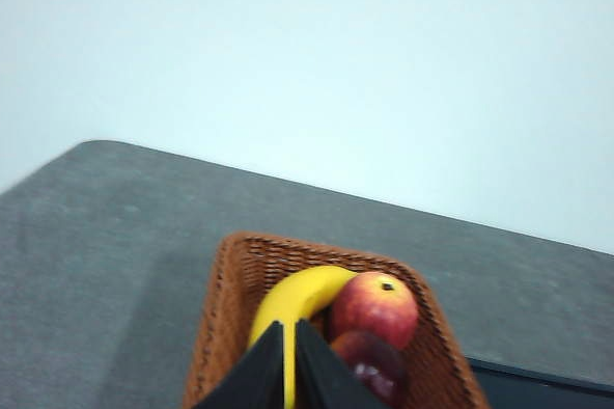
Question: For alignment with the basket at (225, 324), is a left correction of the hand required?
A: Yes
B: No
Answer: A: Yes

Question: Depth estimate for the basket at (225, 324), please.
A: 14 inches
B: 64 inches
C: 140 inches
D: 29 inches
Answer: A: 14 inches

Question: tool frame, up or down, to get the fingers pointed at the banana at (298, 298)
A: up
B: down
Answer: B: down

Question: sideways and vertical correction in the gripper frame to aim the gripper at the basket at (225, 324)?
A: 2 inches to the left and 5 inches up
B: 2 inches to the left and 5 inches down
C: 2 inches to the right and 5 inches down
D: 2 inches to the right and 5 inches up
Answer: B: 2 inches to the left and 5 inches down

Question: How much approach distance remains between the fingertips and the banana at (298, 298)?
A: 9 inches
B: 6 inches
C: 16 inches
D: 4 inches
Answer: A: 9 inches

